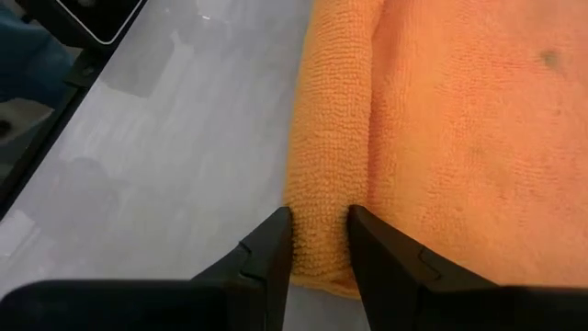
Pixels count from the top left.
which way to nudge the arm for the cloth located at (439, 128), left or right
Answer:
Right
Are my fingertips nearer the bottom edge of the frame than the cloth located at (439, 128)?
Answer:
Yes
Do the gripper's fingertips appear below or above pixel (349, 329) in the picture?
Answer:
Above
